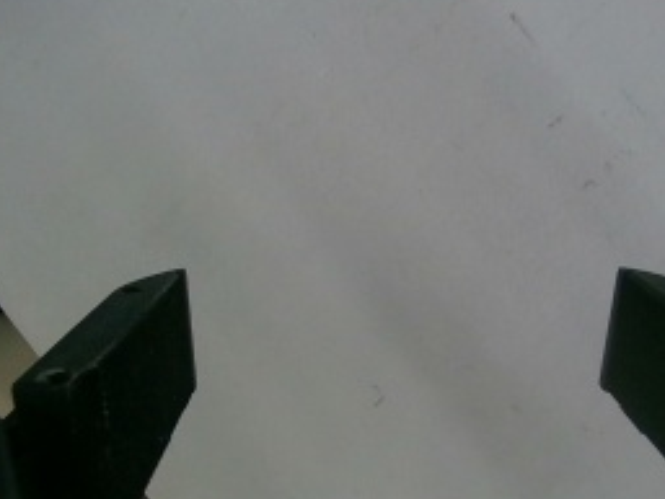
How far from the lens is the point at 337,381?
0.22m

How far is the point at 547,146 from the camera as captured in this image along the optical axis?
217mm

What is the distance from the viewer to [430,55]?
0.22m

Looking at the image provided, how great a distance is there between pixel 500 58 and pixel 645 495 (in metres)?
0.18

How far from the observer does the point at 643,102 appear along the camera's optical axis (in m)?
0.21

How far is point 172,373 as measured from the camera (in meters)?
0.09

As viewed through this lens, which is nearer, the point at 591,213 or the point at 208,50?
the point at 591,213

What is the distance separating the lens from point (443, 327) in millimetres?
218

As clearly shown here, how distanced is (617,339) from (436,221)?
0.418ft

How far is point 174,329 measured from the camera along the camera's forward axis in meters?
0.09

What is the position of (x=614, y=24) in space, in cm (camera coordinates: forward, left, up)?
(21.7, -10.9, 8.7)

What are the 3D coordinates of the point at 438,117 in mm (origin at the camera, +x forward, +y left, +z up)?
(223, -42, 52)

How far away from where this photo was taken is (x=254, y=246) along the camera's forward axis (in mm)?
228

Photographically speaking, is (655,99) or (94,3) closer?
(655,99)

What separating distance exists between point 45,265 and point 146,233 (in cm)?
4.5

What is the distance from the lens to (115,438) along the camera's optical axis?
2.83 inches

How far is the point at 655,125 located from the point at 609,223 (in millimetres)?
42

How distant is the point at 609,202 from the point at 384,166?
8.8 centimetres

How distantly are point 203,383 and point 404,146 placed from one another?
125 mm

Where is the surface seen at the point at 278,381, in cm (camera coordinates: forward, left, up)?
(22.4, 2.2, -5.3)

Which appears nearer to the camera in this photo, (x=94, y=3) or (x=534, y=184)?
(x=534, y=184)
